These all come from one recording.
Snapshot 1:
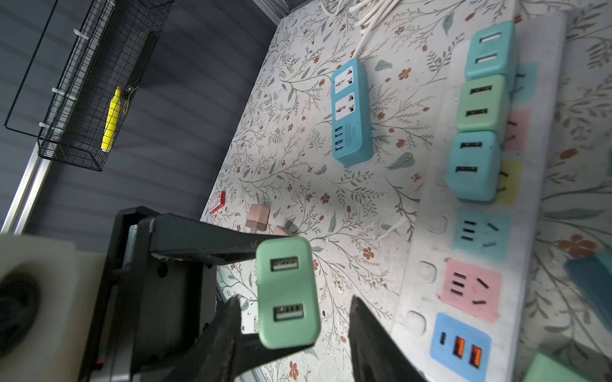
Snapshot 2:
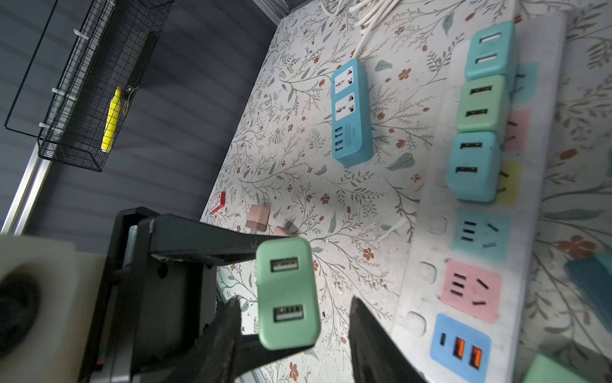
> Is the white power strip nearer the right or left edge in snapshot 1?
Right.
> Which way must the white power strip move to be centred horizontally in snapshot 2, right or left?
Left.
